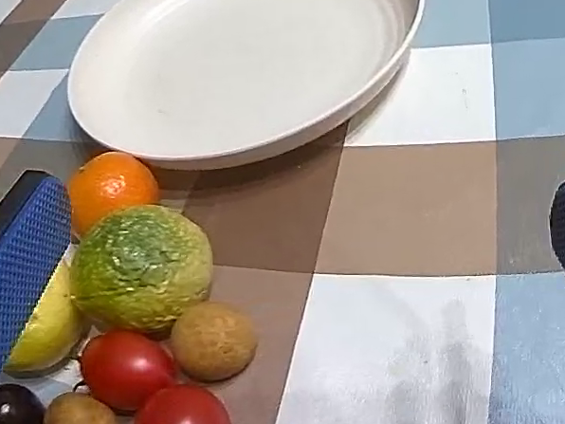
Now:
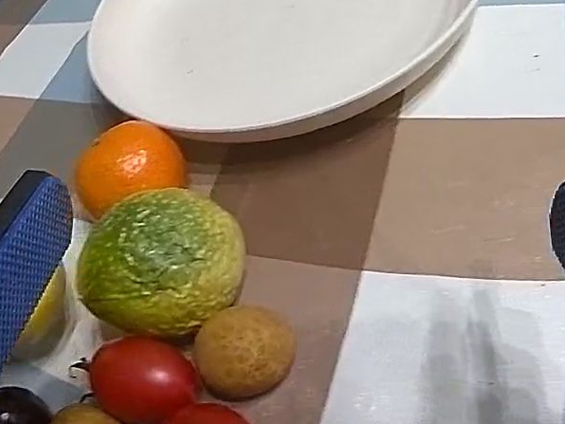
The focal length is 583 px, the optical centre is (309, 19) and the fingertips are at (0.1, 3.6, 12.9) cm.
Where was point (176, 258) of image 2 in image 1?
[155, 259]
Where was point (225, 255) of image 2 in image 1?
[196, 258]
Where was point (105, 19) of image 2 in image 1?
[83, 65]
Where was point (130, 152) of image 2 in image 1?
[111, 177]
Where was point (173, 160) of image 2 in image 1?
[148, 184]
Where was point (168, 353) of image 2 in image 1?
[148, 344]
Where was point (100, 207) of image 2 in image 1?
[86, 225]
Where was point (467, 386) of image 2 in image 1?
[410, 367]
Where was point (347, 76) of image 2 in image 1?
[300, 109]
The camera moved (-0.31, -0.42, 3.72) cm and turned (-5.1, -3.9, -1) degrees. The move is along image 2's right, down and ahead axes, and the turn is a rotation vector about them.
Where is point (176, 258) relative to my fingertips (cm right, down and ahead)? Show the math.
Match in image 1: (155, 259)
Lens distortion: too large to triangulate
Depth ≈ 15.5 cm
Right of the camera ≈ -3.9 cm
Down from the camera ≈ 6.9 cm
From the fingertips = (right, down, depth) − fingertips = (-3.9, 6.9, 15.5) − (0.1, 3.6, 12.9) = (-4.0, 3.3, 2.6) cm
Between the fingers? no
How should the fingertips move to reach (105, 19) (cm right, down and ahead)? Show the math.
Match in image 1: (83, 65)
Lens distortion: too large to triangulate
Depth ≈ 30.0 cm
Right of the camera ≈ -11.0 cm
Down from the camera ≈ 0.0 cm
From the fingertips = (right, down, depth) − fingertips = (-11.0, 0.0, 30.0) − (0.1, 3.6, 12.9) = (-11.1, -3.6, 17.1) cm
Between the fingers? no
